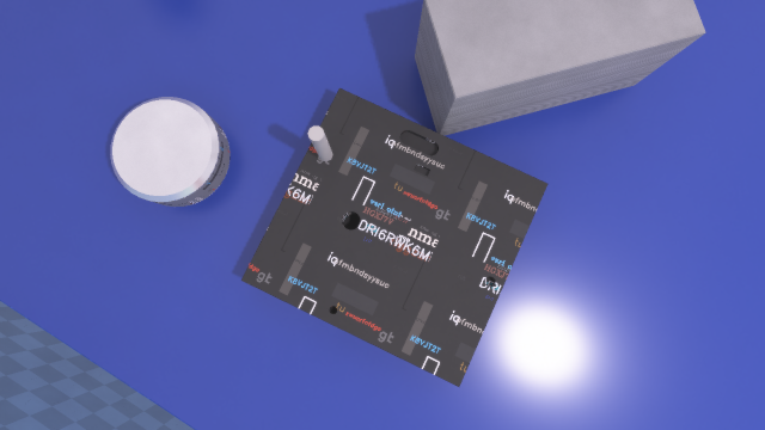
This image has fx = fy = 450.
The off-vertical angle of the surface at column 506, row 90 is 1°.
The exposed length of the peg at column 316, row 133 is 5.5 centimeters.
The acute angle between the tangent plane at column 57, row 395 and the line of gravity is 0°.
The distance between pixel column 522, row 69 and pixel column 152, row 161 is 28.1 centimeters.
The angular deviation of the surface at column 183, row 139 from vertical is 90°.
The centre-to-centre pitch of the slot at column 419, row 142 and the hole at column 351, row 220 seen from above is 8.3 centimeters.
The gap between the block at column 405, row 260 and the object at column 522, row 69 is 0.5 centimeters.
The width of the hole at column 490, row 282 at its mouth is 0.8 centimeters.
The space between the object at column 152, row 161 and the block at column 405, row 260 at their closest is 5.8 centimeters.
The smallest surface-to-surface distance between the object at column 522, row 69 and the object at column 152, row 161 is 17.4 centimeters.
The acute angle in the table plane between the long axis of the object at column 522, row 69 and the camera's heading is 73°.
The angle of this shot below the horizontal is 83°.
